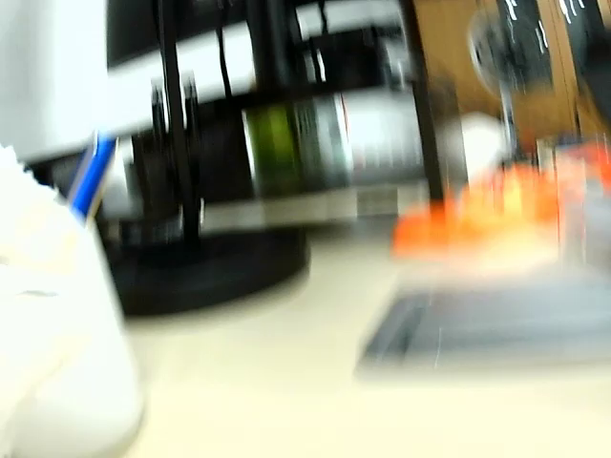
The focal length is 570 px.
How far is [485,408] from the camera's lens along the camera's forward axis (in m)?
0.17

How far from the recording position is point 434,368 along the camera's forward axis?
0.20 m

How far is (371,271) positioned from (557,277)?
4.40 inches

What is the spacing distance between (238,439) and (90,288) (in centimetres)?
7.3

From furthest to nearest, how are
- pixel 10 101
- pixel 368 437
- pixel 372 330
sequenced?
pixel 10 101
pixel 372 330
pixel 368 437

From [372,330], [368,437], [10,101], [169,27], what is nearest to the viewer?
[368,437]

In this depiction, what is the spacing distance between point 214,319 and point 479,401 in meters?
0.17

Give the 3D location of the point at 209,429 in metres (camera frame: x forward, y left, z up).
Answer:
(0.193, 0.045, -0.069)

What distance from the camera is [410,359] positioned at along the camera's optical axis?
0.22 metres

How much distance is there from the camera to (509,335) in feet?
0.70

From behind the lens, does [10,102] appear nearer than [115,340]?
No

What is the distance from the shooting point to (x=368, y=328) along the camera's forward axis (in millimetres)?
253

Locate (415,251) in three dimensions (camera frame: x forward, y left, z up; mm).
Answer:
(343, -51, -6)

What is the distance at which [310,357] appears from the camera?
0.24 meters

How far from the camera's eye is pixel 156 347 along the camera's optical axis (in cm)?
28.1

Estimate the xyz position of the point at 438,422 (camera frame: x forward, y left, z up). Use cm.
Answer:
(17.0, -3.4, -5.7)

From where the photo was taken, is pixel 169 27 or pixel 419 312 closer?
pixel 419 312

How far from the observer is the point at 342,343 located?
9.58 inches

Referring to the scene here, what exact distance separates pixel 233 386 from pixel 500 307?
0.393 ft

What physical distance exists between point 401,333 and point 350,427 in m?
0.07

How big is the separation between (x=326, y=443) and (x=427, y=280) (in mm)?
139

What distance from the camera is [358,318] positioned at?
10.53 inches

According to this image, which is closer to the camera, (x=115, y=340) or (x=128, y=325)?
(x=115, y=340)
